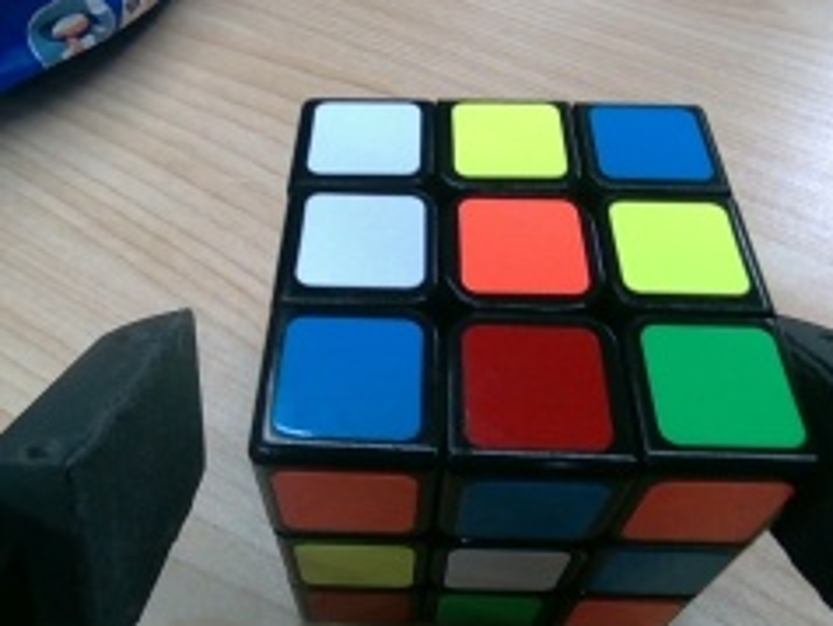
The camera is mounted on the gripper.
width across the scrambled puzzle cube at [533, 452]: 49 millimetres
